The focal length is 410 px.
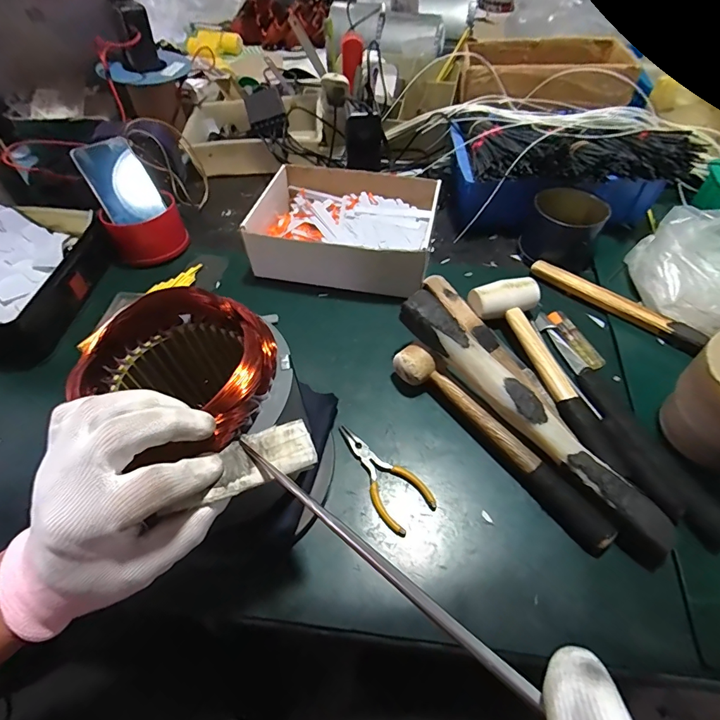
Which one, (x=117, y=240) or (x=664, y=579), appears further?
(x=117, y=240)

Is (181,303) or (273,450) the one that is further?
(181,303)

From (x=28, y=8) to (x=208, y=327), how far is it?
2.365 feet

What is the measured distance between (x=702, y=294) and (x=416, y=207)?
379 mm

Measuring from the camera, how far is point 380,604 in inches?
13.85

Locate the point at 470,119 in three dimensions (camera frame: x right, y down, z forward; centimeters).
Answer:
(17.8, -38.8, 66.7)

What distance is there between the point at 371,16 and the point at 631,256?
0.712 m

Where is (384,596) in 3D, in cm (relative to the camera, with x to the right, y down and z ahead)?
(2.2, 20.5, 35.6)

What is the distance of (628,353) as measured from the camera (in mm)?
504

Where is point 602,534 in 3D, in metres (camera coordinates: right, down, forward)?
(0.212, 0.152, 0.360)

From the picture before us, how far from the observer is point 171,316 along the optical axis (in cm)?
33.1

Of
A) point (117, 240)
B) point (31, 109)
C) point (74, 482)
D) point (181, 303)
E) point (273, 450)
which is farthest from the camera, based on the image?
point (31, 109)

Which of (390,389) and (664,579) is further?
(390,389)

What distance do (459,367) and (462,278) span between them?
0.691ft

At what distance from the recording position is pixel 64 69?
742 mm

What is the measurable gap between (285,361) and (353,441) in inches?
5.84

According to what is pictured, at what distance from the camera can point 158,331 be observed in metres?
0.335

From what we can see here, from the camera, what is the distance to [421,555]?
1.219 feet

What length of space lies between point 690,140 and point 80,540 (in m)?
0.767

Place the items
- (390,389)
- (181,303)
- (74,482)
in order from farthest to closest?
(390,389), (181,303), (74,482)

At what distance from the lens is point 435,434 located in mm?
445

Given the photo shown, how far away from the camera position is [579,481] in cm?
37.4

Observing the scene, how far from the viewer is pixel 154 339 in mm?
334
